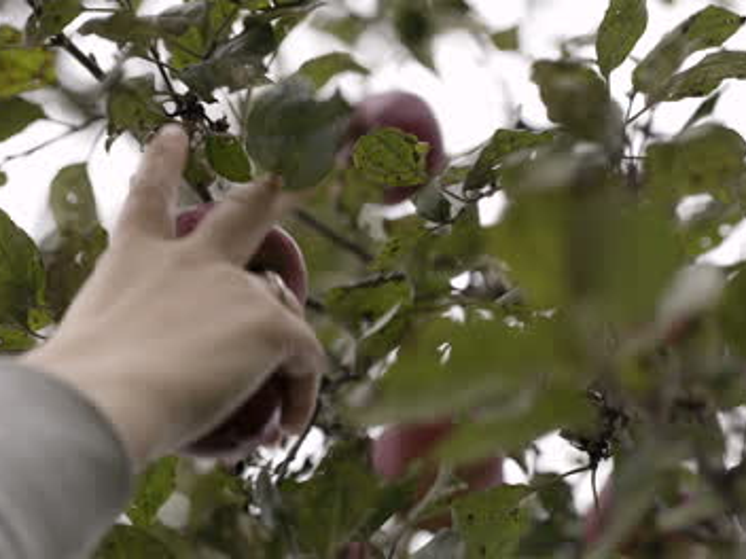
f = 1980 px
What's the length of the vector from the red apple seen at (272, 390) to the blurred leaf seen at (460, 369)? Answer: 19.8cm
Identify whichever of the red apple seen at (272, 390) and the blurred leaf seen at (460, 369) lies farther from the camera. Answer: The red apple
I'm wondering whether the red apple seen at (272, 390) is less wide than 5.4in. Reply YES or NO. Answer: YES
